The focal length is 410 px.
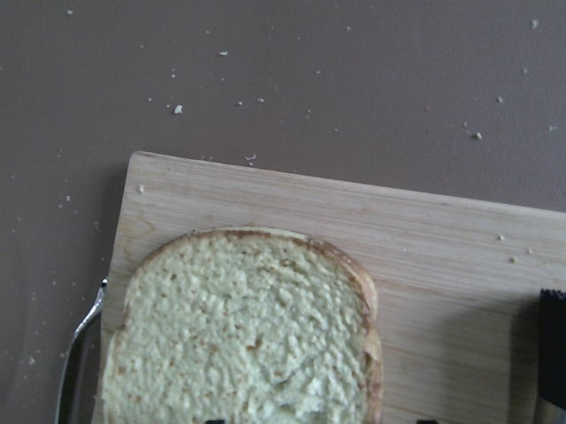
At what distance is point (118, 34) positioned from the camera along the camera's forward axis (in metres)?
0.223

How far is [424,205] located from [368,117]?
52 millimetres

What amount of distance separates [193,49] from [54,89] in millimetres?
85

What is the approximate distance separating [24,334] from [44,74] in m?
0.145

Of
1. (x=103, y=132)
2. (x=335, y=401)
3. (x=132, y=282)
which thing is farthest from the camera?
(x=103, y=132)

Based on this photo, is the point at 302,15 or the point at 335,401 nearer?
the point at 335,401

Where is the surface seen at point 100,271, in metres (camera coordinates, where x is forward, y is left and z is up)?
(0.215, 0.097, -0.032)

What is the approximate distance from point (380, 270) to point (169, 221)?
9.7 cm

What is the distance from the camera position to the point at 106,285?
195mm

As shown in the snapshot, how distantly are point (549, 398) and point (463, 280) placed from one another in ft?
0.155

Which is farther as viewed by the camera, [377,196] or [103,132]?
[103,132]

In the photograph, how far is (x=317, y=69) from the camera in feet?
0.653

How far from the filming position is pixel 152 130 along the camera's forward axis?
0.705ft

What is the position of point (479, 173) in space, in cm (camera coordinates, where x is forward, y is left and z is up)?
(18.1, -8.6, 1.6)

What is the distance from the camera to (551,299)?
0.457ft

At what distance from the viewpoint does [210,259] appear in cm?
16.4

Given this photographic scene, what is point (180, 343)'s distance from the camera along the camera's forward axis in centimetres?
16.5

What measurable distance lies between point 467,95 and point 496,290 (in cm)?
8.7

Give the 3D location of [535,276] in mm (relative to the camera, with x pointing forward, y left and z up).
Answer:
(157, -97, -25)

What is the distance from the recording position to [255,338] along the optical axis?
15.9 cm

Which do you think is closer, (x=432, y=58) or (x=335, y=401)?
(x=335, y=401)

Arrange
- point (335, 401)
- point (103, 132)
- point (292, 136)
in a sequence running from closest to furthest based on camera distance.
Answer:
point (335, 401), point (292, 136), point (103, 132)

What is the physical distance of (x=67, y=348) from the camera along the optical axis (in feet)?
0.710
